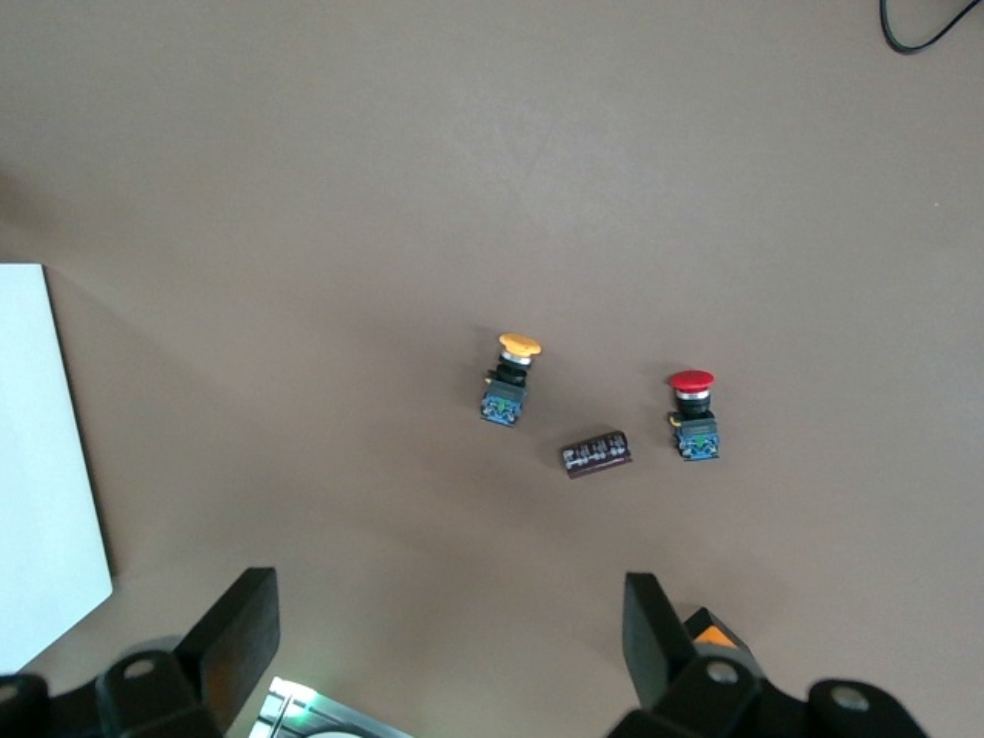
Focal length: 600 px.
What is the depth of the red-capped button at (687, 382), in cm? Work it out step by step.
Real span ≈ 3.7 cm
Edges: (669, 382), (712, 382)
Span in the image = 712 − 669 = 43 px
Distance = focal length × real span ÷ span in the image = 600 × 3.7 ÷ 43 = 51.6 cm
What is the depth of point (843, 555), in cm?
58.5
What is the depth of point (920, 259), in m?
0.522
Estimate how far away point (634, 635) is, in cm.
13.9
